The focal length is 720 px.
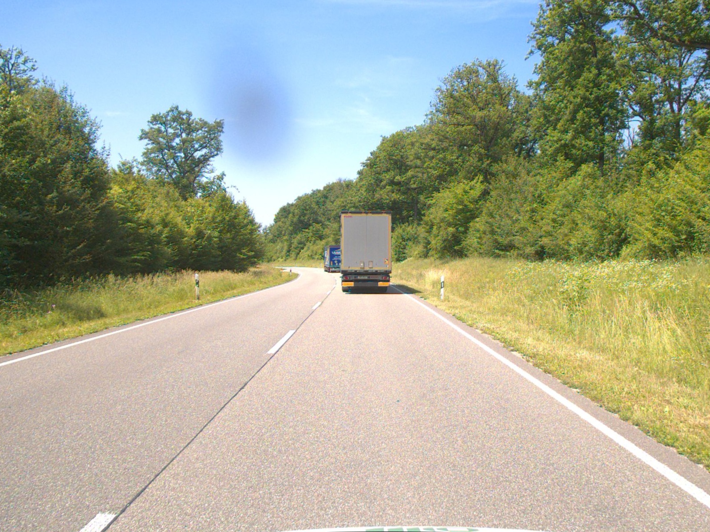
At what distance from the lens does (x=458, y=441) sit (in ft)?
20.2

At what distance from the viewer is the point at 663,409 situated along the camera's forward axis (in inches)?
295

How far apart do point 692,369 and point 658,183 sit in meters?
14.3

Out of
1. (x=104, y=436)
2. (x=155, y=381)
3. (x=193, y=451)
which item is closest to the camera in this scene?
(x=193, y=451)

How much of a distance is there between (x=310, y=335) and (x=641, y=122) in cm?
6935

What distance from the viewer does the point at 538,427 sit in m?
6.70

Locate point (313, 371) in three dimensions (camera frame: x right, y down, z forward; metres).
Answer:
(-0.58, 1.42, 10.19)

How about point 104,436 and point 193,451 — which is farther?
point 104,436

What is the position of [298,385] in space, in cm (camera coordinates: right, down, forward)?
(-69, 141, 891)

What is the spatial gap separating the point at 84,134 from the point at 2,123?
4.81 meters

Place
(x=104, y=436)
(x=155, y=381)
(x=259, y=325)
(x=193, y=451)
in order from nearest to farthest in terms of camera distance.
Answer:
(x=193, y=451) < (x=104, y=436) < (x=155, y=381) < (x=259, y=325)

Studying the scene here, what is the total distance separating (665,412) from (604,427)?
984 millimetres

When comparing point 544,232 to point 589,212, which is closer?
point 589,212

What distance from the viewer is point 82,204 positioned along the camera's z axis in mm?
29001

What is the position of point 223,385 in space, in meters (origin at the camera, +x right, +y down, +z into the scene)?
(-1.63, 1.42, 8.96)

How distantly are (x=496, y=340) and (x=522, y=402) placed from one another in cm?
663

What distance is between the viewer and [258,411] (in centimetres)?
743

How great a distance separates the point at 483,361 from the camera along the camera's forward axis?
1122cm

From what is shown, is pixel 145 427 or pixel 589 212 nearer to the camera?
pixel 145 427

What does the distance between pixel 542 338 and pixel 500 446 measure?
29.1 ft

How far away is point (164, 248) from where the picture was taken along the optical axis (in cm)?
4583

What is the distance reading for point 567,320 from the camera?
680 inches

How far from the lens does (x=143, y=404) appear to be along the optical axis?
781 cm
